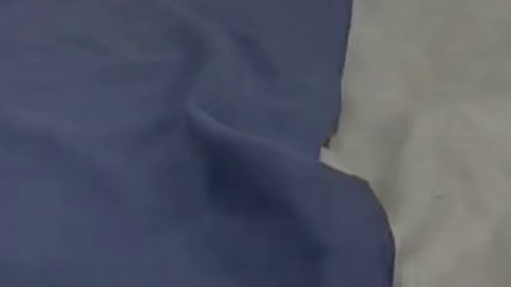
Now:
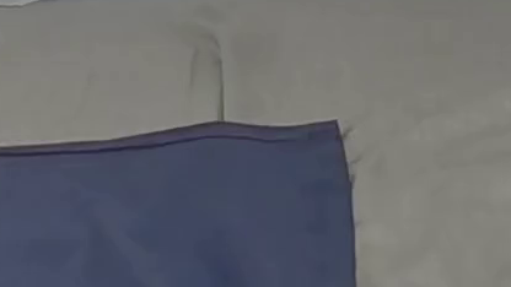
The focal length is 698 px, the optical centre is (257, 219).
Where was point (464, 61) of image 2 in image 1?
out of view
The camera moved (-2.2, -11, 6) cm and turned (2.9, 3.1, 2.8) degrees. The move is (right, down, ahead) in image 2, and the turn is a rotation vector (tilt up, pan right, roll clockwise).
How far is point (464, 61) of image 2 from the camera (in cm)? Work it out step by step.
In image 1: out of view, so can't triangulate
Depth ≈ 58.7 cm
